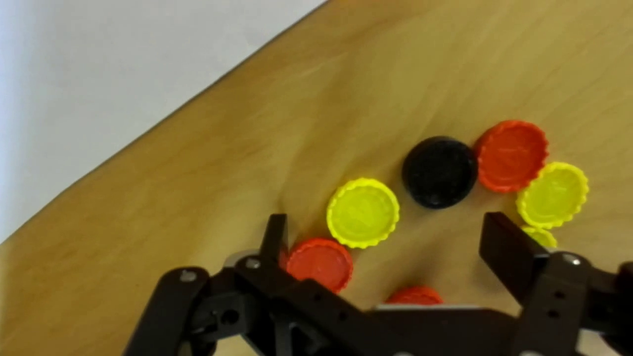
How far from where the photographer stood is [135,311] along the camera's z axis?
170 mm

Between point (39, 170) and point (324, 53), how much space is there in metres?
0.12

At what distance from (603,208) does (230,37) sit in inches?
7.72

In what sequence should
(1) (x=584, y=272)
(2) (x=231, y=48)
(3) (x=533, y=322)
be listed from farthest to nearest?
(2) (x=231, y=48) > (1) (x=584, y=272) > (3) (x=533, y=322)

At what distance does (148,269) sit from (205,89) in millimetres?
85

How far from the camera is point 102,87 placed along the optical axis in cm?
13.0

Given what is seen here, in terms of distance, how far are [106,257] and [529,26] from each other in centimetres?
19.9

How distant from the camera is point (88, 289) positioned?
0.530ft

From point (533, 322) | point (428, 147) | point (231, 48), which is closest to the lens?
point (533, 322)

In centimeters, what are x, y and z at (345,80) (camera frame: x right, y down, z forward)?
(1.1, -3.9, 14.1)

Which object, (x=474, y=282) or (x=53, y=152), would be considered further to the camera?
(x=474, y=282)

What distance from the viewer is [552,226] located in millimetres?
175

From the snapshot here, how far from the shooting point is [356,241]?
16.4 cm

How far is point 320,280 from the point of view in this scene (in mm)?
172

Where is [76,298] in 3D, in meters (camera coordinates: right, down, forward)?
(-0.108, 0.054, 0.163)

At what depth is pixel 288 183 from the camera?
0.508 ft

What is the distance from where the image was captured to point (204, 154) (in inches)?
5.69

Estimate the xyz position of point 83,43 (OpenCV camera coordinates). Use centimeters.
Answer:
(-8.0, -4.6, 12.4)

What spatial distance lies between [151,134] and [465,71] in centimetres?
12.6

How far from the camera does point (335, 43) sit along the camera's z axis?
135 mm

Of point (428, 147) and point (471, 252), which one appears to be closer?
point (428, 147)
